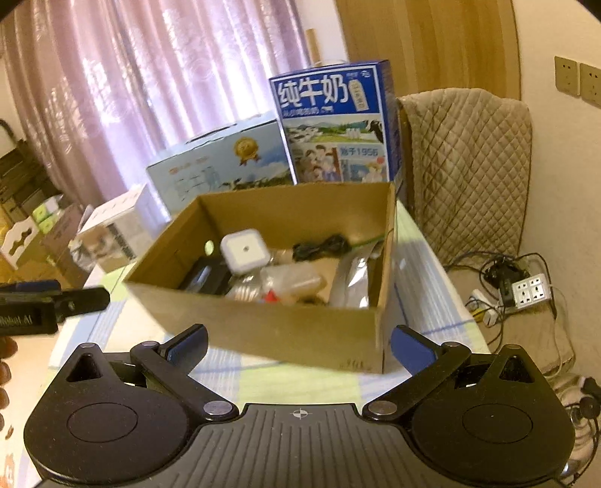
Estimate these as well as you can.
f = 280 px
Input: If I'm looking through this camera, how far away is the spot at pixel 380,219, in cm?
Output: 40 cm
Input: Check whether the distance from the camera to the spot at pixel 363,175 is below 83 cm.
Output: yep
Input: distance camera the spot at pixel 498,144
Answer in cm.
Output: 55 cm
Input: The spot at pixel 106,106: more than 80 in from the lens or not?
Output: nope
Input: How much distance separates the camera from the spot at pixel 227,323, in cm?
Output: 30 cm
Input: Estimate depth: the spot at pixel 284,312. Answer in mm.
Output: 246 mm
